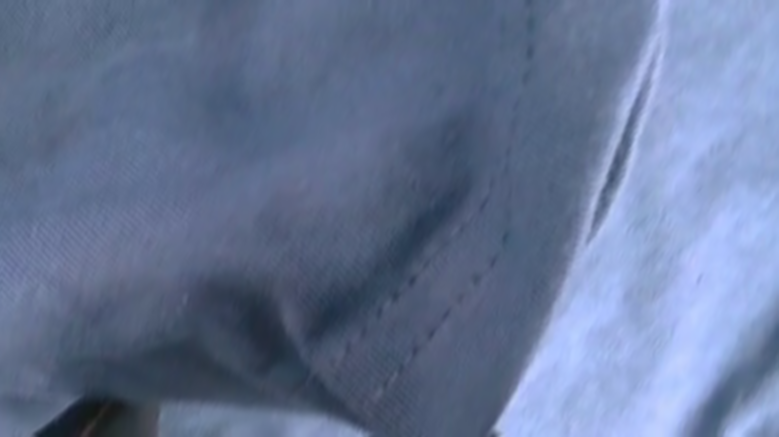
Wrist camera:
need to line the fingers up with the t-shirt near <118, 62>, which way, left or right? Left
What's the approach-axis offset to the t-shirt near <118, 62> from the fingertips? About 1.9 centimetres
